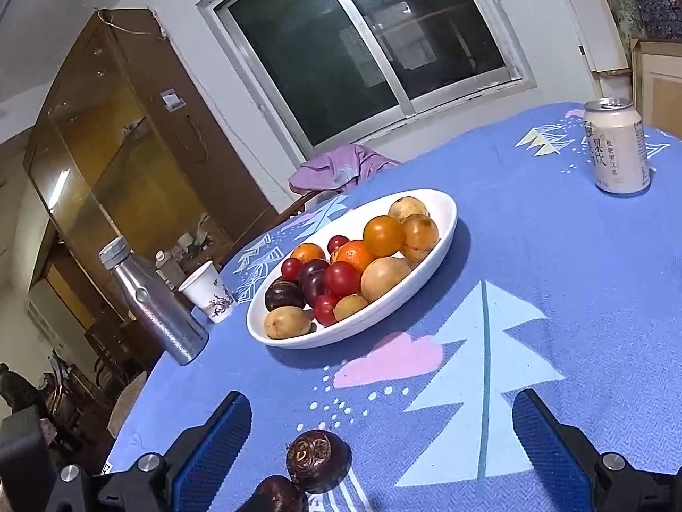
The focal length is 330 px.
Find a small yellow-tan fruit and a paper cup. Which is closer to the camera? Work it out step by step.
Small yellow-tan fruit: pixel (288, 321), depth ≈ 28.2 cm
Paper cup: pixel (202, 287), depth ≈ 44.7 cm
Compare the depths: 28.2 < 44.7
Closer: small yellow-tan fruit
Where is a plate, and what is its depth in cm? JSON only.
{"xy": [441, 206], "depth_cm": 33.6}
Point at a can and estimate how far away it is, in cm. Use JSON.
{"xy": [613, 122], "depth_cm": 20.6}
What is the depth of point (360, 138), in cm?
143.4
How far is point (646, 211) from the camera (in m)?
0.216
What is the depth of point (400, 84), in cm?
123.8
